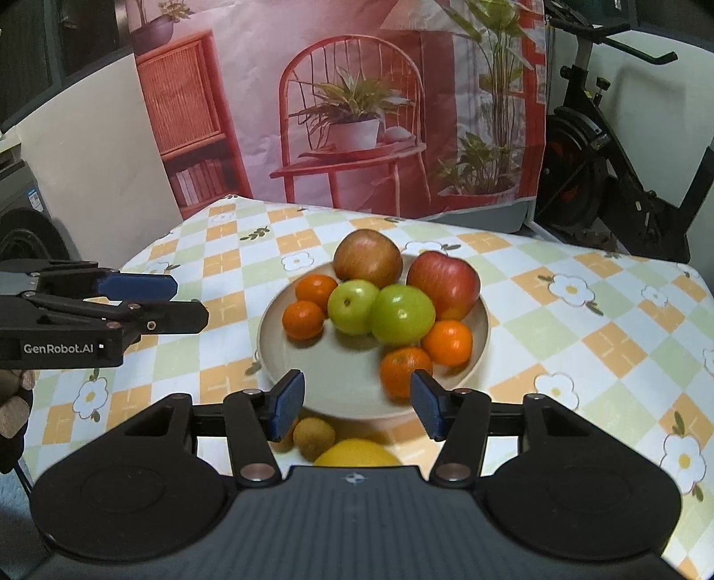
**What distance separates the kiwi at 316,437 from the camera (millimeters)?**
201 millimeters

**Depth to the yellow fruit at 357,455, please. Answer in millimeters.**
161 millimeters

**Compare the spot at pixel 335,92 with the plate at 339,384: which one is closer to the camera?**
The plate at 339,384

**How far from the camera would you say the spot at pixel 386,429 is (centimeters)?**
22.1 centimeters

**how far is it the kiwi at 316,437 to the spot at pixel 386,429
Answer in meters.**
0.051 meters

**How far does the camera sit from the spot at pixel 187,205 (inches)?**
31.6 inches

